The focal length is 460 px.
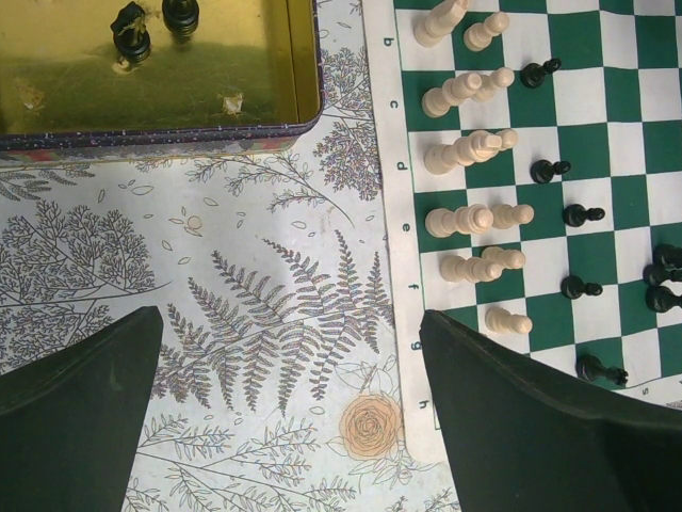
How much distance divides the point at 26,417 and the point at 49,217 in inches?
7.28

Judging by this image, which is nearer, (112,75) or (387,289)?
(112,75)

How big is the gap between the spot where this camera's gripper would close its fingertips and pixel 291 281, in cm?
11.4

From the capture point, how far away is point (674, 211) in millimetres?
352

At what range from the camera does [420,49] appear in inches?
11.21

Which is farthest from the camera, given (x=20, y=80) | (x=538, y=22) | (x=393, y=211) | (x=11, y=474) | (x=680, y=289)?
(x=680, y=289)

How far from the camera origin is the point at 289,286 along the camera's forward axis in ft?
0.86

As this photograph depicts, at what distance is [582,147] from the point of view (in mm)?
325

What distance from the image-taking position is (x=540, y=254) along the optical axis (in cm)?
31.5

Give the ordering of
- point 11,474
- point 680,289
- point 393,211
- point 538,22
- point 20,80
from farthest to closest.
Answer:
point 680,289 > point 538,22 > point 393,211 > point 20,80 > point 11,474

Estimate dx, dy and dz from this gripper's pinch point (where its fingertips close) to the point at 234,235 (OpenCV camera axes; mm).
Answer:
(-43, -32, 102)

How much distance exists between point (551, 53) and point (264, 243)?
0.23m

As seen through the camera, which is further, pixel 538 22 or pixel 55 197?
pixel 538 22

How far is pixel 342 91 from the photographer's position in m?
0.27

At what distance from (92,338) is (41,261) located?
14.6cm

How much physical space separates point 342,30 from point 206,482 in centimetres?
27.0

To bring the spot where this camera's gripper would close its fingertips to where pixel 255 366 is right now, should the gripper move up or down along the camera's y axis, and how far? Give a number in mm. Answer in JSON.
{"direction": "down", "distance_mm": 42}

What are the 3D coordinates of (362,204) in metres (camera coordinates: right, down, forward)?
(0.012, -0.031, 0.275)

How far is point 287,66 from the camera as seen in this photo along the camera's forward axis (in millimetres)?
249

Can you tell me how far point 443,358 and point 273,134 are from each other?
132mm

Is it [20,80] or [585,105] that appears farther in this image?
[585,105]

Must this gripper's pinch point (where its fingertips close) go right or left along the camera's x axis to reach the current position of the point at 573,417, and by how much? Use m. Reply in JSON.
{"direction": "right", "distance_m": 0.050}

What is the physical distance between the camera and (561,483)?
0.244ft

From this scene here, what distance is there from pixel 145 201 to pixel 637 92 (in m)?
0.34

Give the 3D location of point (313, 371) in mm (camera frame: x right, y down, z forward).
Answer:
(-16, 67, 266)

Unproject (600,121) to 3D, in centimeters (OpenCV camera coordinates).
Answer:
(17.7, -9.2, 32.9)

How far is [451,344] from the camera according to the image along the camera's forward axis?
124mm
